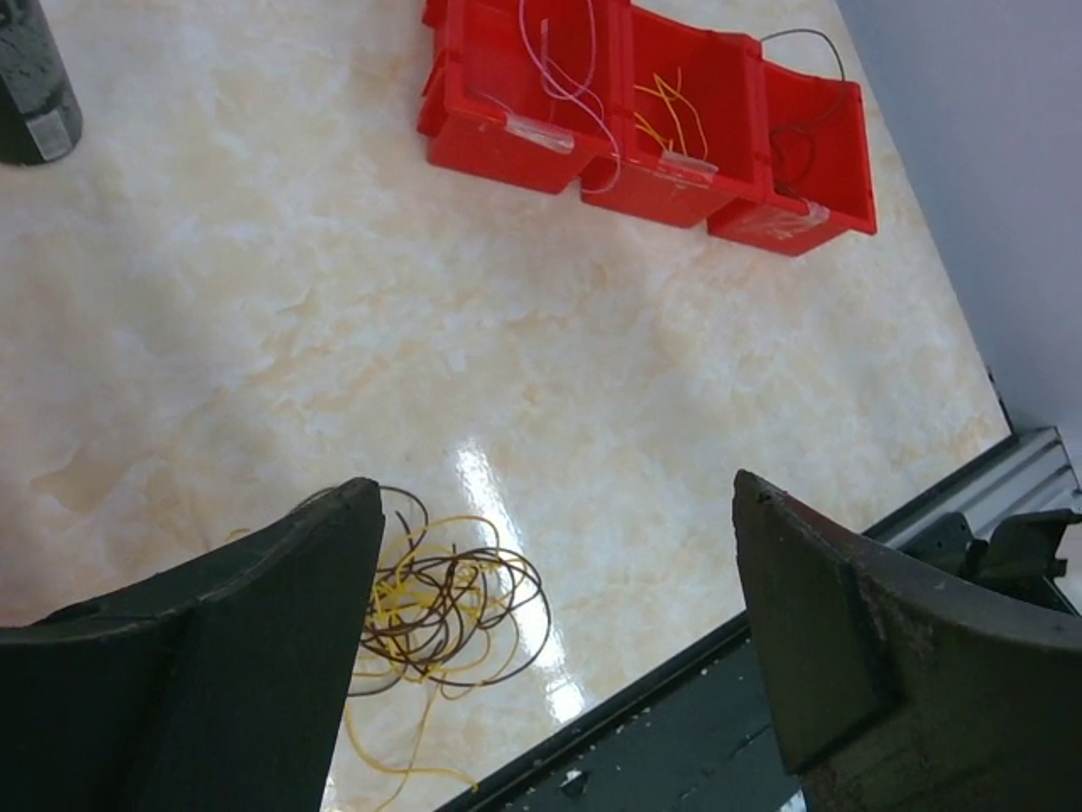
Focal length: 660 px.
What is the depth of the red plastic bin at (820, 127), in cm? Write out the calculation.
Actual span ≈ 15.5 cm
Opposite edges: (785, 254), (831, 79)
Span in pixels = sqrt((831 - 785)^2 + (254 - 79)^2) = 181 px
Depth = focal length * actual span / span in pixels = 660 * 15.5 / 181 = 56.5 cm
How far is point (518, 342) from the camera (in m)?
0.46
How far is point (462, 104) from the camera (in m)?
0.39
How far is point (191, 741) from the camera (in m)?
0.07
